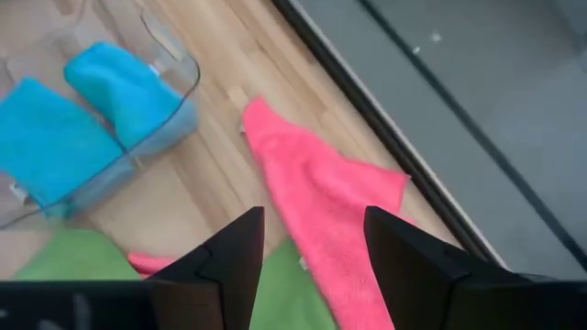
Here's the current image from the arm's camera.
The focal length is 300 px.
Q: Before grasping the blue towel at [108, 76], what lateral and vertical alignment move is needed? Reply in plain English.
A: 9.2 inches to the left and 1.3 inches up.
Q: Which direction, left or right, aligns the end effector with the pink cloth at [325, 186]? Reply in plain English.
A: I'd say right.
Q: How far in front of the end effector tip, along its axis, is the blue towel at [108, 76]? Reply in plain English.
A: Estimated 10.9 inches.
Q: The pink cloth at [325, 186] — depth? Reply in plain English.
A: Looks like 15.7 inches.
